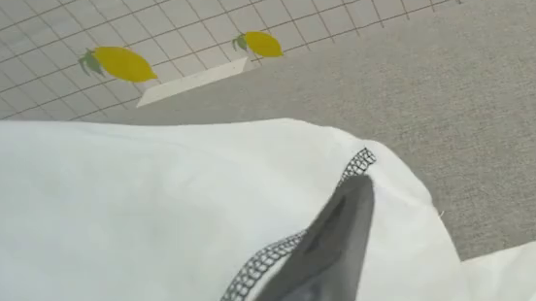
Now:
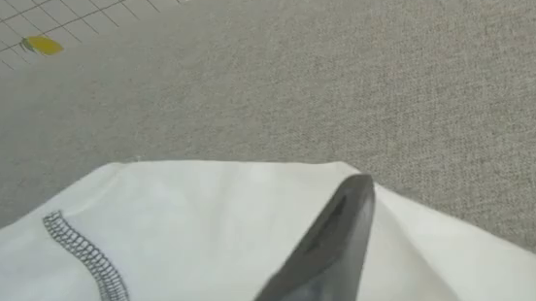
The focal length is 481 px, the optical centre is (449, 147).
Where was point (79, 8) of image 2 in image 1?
[38, 96]
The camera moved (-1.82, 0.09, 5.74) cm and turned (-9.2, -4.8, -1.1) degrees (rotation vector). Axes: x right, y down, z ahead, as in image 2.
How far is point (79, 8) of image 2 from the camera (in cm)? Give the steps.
In image 1: (38, 96)
Lens distortion: too large to triangulate
Depth ≈ 86.8 cm
